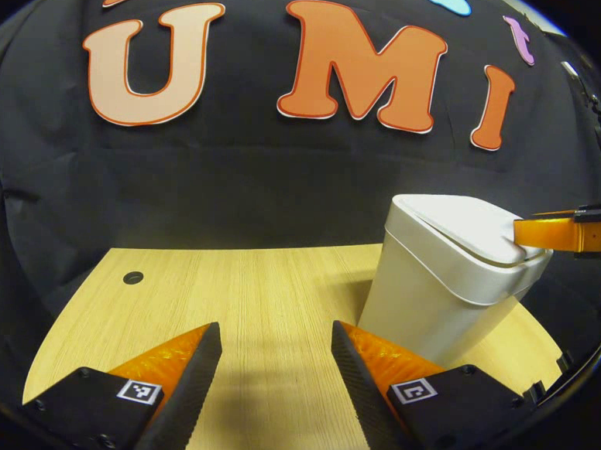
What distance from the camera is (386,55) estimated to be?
1.255ft

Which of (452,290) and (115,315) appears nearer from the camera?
(452,290)

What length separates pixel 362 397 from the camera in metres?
0.08

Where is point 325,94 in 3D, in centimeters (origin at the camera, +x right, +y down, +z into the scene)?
(5.6, -29.2, 42.7)

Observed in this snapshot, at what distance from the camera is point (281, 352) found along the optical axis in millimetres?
374

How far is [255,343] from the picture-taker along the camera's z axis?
0.38 metres

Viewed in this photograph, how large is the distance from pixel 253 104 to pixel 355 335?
453 millimetres

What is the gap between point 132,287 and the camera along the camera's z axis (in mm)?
448

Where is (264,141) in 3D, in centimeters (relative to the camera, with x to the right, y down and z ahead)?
(-6.9, -18.8, 46.4)

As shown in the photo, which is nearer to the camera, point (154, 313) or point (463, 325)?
point (463, 325)

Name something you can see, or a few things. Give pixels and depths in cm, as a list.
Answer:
- white lidded bin [447, 280]: 22.1 cm

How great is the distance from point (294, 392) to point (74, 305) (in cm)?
48.4

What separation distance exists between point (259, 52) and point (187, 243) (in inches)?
20.64

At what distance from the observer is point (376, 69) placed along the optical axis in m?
0.40

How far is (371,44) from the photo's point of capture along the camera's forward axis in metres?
0.36

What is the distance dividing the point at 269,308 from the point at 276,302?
0.02 metres

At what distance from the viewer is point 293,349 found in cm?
38.6

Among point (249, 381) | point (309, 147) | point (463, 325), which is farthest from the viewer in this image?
point (309, 147)
